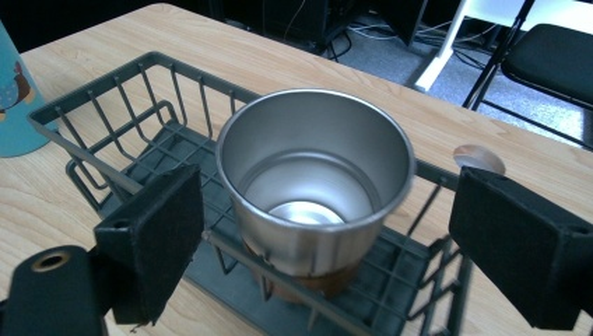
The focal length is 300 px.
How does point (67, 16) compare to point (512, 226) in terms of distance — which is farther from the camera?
point (67, 16)

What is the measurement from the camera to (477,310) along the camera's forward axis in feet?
0.679

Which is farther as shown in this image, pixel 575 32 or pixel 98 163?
pixel 575 32

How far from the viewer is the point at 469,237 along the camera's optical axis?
0.082 m

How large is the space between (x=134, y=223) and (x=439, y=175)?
14.1 centimetres

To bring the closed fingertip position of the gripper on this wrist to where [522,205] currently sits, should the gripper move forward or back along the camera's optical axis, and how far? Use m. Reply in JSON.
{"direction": "back", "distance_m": 0.045}

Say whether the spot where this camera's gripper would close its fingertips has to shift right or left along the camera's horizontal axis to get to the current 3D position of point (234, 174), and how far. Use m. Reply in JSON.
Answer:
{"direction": "left", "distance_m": 0.037}

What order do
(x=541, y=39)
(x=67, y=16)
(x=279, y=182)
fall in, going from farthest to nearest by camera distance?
1. (x=67, y=16)
2. (x=541, y=39)
3. (x=279, y=182)

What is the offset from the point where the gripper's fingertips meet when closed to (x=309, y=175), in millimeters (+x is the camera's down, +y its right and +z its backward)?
(-4, -1, -67)

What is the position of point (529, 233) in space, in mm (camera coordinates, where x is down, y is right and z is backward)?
(14, 50, -65)

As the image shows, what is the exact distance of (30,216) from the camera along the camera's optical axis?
23.8 cm

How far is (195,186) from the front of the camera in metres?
0.085

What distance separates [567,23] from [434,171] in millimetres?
1611

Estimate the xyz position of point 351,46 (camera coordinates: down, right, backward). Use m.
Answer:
(-0.686, 0.317, -1.703)

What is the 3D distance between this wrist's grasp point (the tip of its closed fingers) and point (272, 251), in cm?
3.0

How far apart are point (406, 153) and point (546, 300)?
68mm

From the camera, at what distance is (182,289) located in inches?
8.14

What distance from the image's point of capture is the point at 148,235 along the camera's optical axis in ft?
0.209

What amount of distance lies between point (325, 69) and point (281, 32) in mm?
1234

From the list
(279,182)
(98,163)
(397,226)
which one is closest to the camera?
(98,163)

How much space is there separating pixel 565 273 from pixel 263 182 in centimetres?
13.4

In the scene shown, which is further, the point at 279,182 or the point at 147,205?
the point at 279,182

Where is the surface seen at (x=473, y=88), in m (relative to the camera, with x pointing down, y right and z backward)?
(-0.242, 0.540, -0.915)

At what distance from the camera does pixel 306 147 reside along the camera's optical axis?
0.563 ft

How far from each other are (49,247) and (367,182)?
0.765 feet

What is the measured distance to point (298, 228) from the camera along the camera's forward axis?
9.6 cm

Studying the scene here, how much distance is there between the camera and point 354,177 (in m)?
0.168
